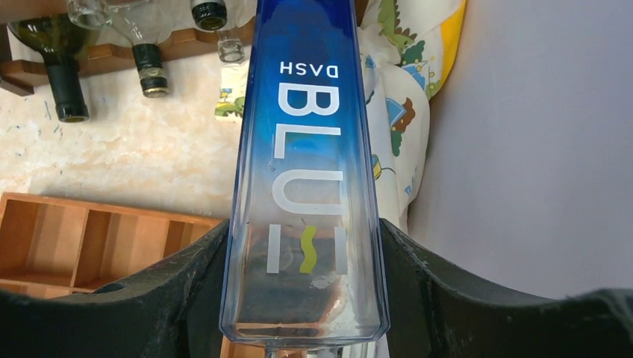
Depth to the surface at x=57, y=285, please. Approx. 0.329 metres
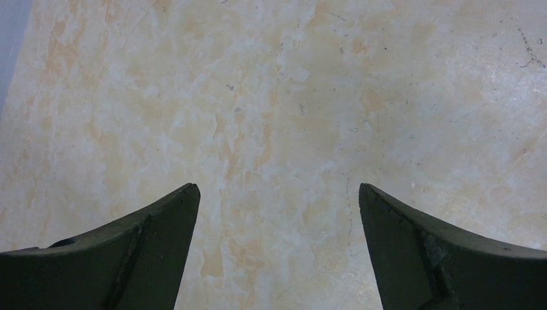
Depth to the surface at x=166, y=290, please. Approx. 0.108 metres
